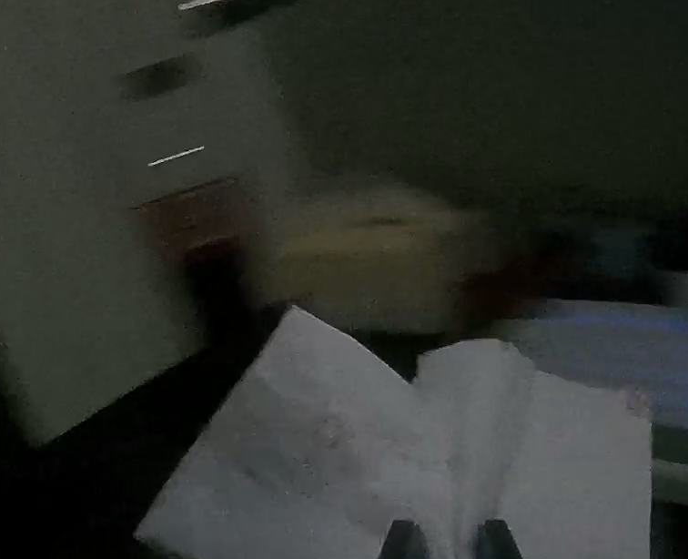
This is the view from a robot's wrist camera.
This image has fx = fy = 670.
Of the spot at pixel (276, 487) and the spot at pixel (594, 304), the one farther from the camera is the spot at pixel (594, 304).
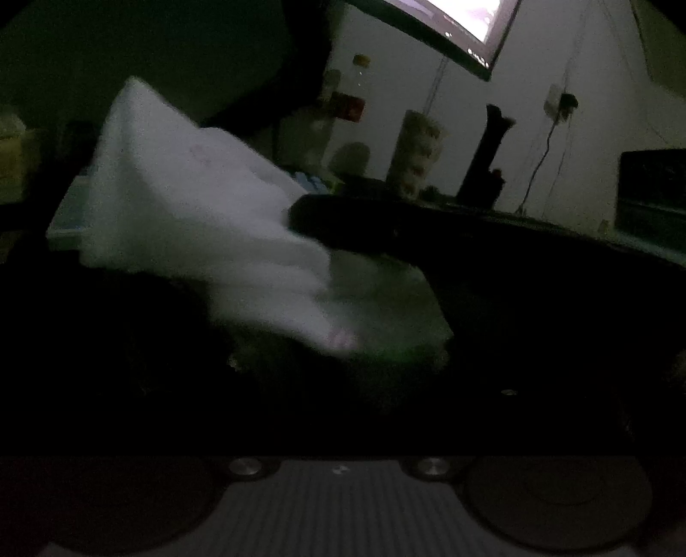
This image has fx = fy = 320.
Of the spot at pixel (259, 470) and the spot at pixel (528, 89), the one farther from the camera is the spot at pixel (528, 89).
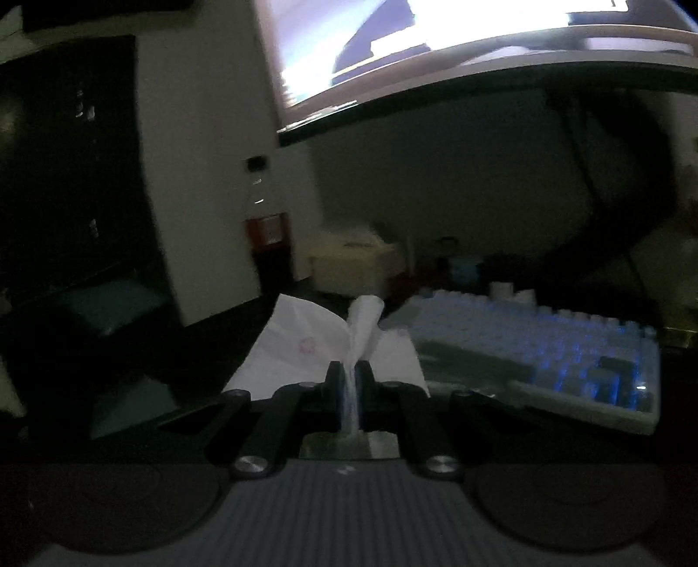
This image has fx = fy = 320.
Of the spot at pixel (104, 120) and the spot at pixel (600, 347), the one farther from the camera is the spot at pixel (104, 120).
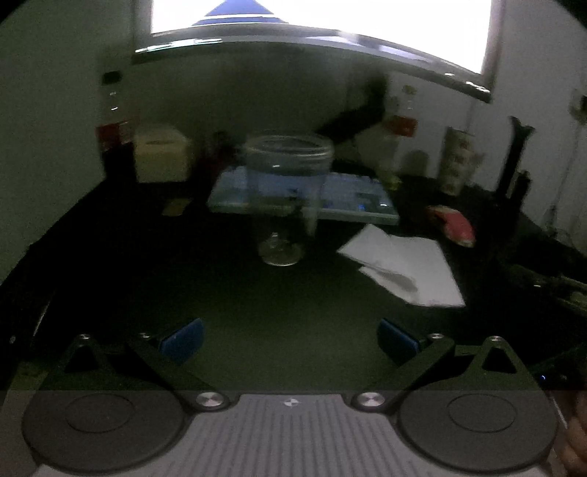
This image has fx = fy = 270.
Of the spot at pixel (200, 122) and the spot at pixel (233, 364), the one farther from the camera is the spot at pixel (200, 122).
